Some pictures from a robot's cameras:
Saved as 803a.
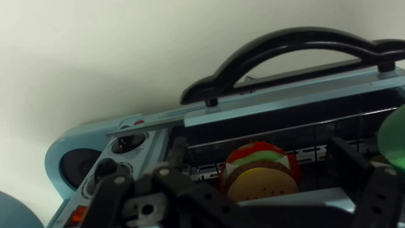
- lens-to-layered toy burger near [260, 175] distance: 0.22 metres.
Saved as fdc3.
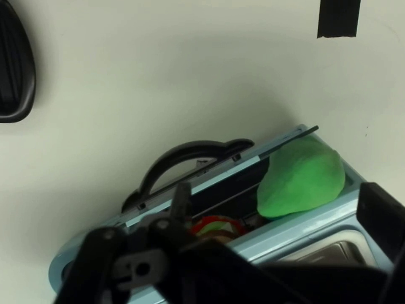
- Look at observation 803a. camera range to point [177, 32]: 0.30 metres.
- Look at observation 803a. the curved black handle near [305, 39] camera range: 0.14 metres.
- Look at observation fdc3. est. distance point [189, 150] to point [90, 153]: 0.23 metres.
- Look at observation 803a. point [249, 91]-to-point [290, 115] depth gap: 0.10 metres.
